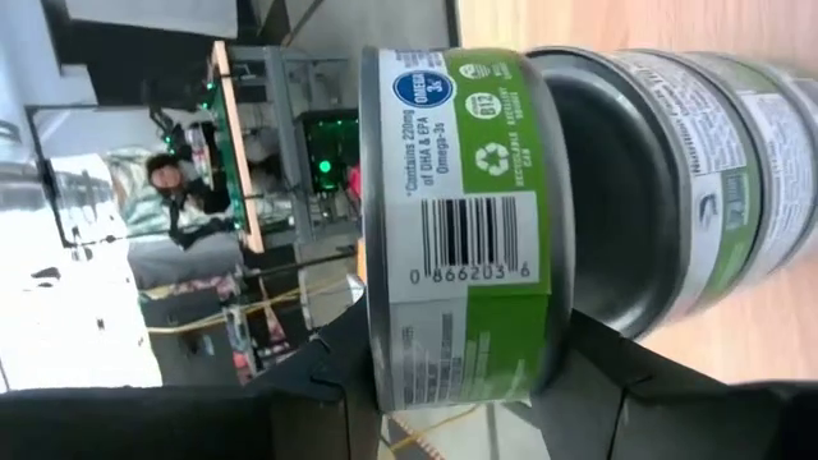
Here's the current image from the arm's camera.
Give the depth of the green-labelled tin at x=469, y=210 relative to the camera.
6.6 centimetres.
Give me a length estimate for the green-labelled tin at x=469, y=210.
7.0 centimetres.
Planning a pinch grasp on the green-labelled tin at x=469, y=210: how wide is it?
3.4 centimetres.
